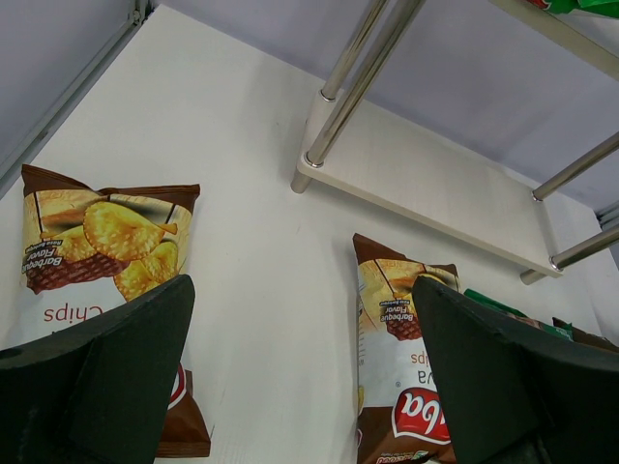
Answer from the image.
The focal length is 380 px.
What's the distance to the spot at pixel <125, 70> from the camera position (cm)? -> approx. 56.5 cm
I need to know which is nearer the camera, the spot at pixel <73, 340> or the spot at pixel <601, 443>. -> the spot at pixel <601, 443>
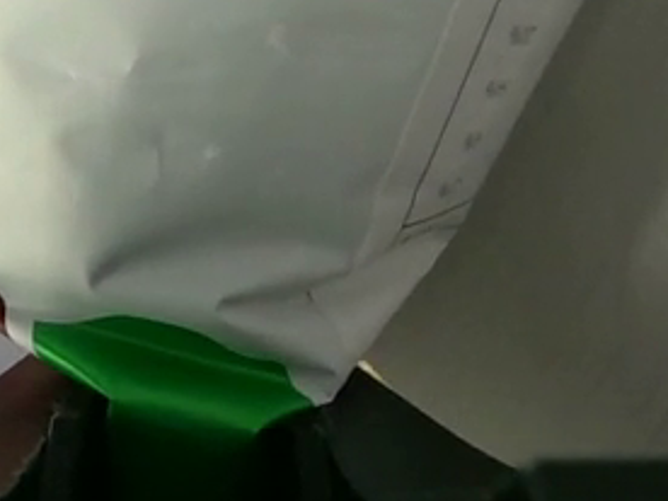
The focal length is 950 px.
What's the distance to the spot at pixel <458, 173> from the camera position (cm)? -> approx. 9.9 cm
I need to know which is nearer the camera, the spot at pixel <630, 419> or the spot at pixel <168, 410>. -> the spot at pixel <168, 410>
